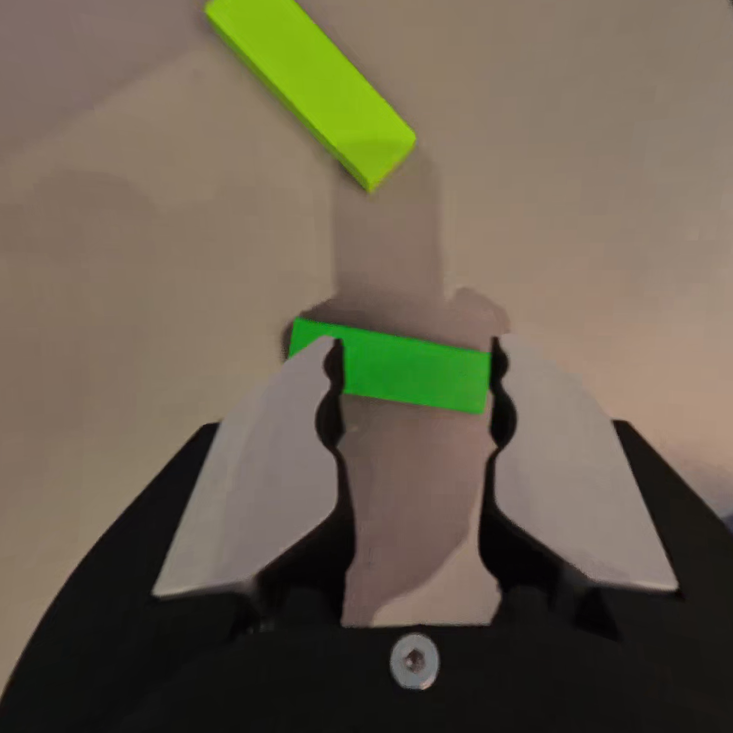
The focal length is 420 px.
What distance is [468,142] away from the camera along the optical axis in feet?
0.632

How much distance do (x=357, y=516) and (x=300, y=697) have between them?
167mm

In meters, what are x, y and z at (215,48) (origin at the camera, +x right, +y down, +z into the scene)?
(-0.061, -0.135, 0.191)

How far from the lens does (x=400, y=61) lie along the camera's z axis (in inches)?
7.48

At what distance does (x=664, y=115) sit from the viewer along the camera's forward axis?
19.0 centimetres

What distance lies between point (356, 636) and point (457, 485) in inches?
6.50

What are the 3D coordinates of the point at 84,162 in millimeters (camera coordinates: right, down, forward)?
(-115, -86, 197)

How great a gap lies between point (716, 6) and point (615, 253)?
0.128 m

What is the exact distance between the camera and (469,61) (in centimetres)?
18.9

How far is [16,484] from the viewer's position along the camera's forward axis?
0.211 metres

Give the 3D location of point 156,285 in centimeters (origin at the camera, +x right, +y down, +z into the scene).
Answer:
(-8.9, -3.6, 20.1)

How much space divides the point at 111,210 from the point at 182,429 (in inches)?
3.92

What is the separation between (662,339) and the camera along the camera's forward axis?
20.0cm

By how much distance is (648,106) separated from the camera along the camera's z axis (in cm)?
18.9

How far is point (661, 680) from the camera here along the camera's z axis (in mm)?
45

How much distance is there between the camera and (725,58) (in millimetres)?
186

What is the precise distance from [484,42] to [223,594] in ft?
0.760
